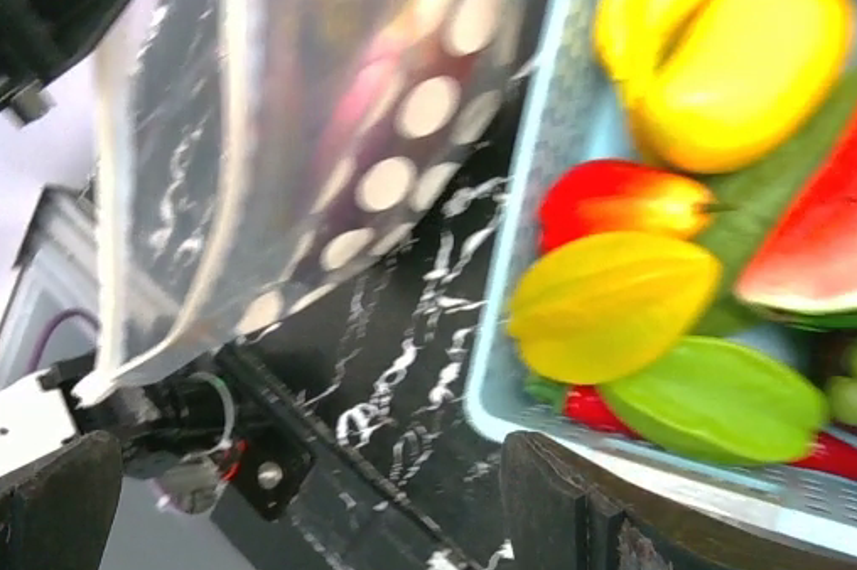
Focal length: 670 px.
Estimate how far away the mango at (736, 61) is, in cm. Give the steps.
True size ≈ 6.5 cm
Edges: (686, 28), (813, 113)
Size in pixels = √((813 − 686)² + (113 − 28)²) = 153 px
Distance = focal length × true size / size in pixels = 670 × 6.5 / 153 = 28.5 cm
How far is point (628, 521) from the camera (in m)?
0.091
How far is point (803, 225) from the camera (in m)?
0.261
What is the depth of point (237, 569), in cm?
53.9
